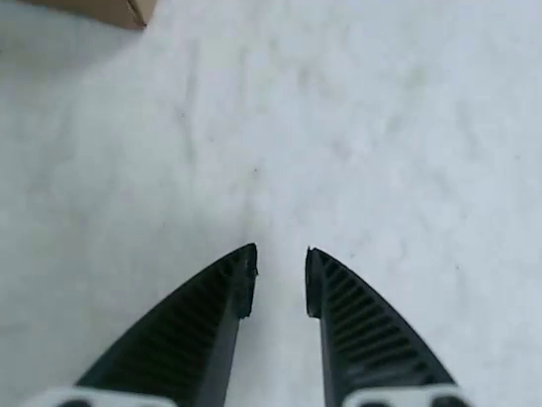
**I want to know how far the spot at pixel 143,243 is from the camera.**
About 16.1 cm.

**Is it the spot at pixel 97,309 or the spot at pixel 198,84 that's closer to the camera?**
The spot at pixel 97,309.

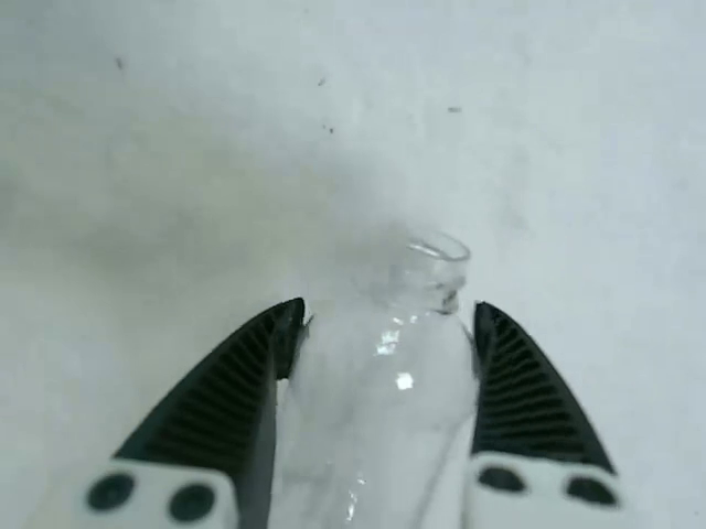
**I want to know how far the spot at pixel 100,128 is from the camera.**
About 12.8 cm.

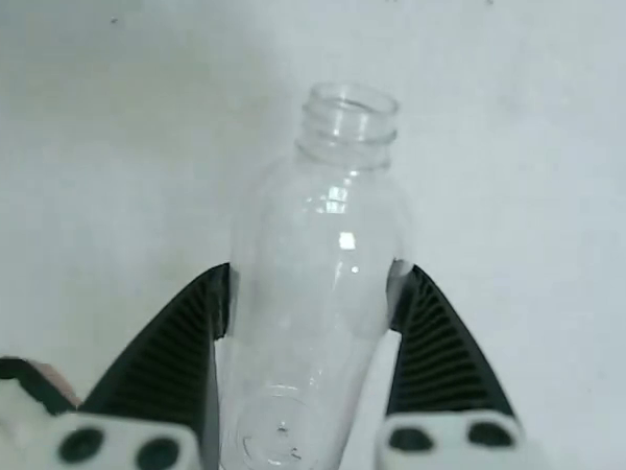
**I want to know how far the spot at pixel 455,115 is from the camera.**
About 17.4 cm.

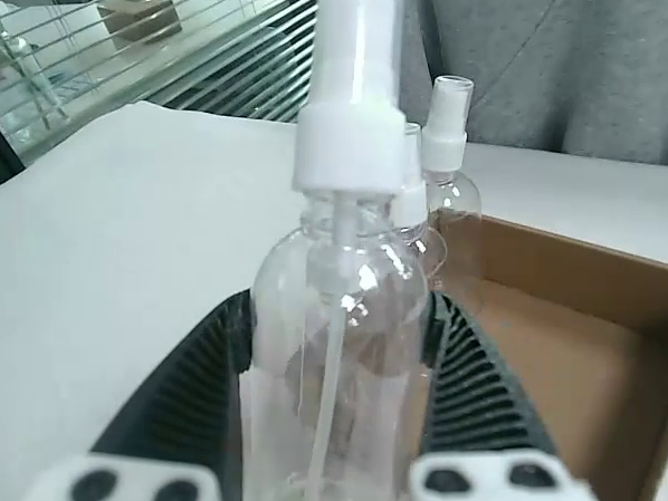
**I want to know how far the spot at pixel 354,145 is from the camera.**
About 11.1 cm.

